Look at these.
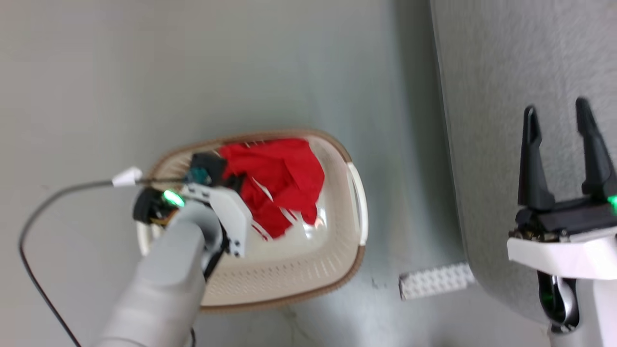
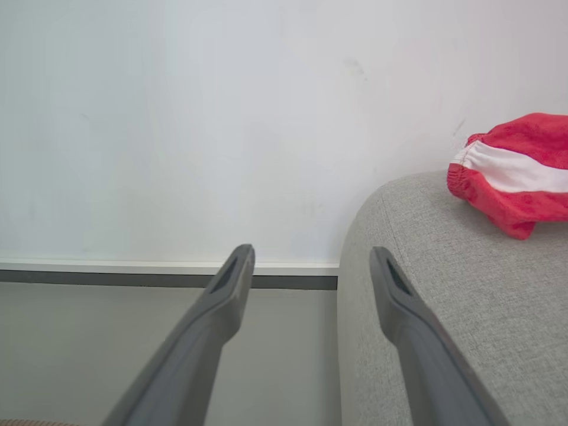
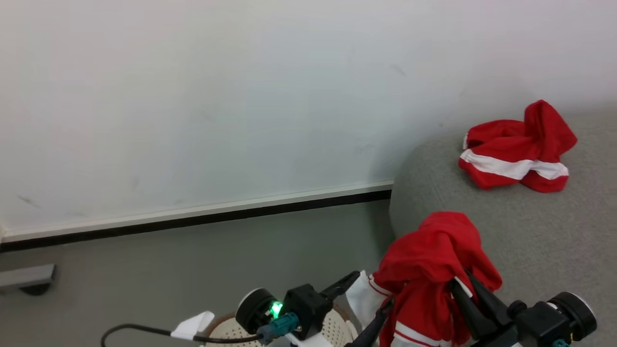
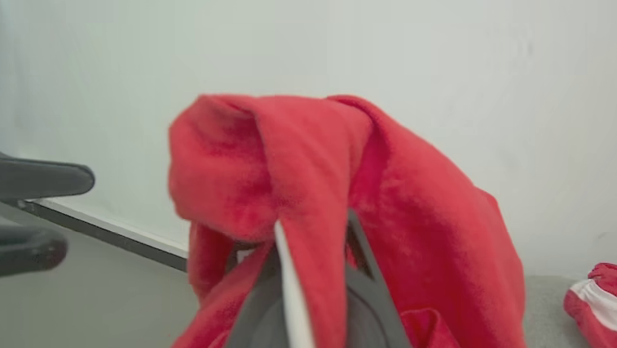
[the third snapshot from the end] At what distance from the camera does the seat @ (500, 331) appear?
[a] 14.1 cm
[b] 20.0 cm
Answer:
[a] 14.1 cm
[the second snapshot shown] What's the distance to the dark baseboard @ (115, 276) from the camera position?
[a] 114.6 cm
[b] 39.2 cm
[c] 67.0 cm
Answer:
[c] 67.0 cm
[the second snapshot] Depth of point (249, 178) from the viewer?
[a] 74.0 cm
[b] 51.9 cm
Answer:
[b] 51.9 cm
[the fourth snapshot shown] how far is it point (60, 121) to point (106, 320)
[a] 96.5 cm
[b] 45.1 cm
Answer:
[b] 45.1 cm
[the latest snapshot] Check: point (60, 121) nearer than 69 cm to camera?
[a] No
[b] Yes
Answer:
[a] No
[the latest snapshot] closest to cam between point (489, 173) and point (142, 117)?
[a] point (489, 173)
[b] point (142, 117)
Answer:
[a] point (489, 173)
